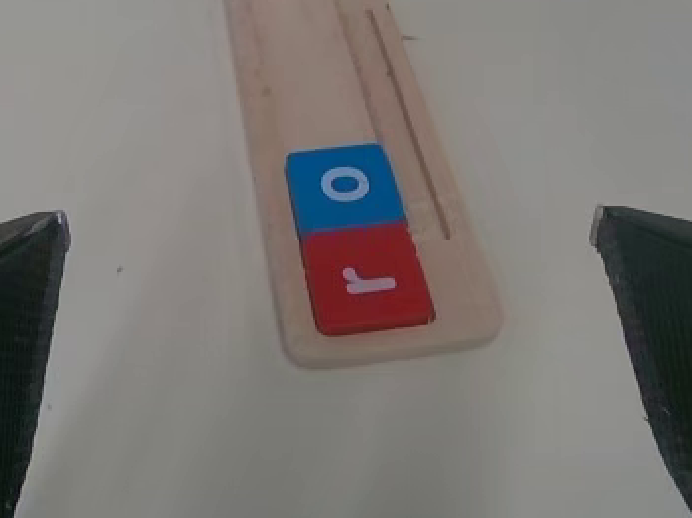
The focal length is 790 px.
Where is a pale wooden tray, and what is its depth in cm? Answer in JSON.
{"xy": [328, 80], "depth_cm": 27.0}
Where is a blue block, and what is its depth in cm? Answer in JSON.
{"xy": [340, 185], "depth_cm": 23.4}
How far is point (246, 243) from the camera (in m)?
0.227
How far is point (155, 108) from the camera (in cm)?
26.1
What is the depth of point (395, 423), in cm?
19.3
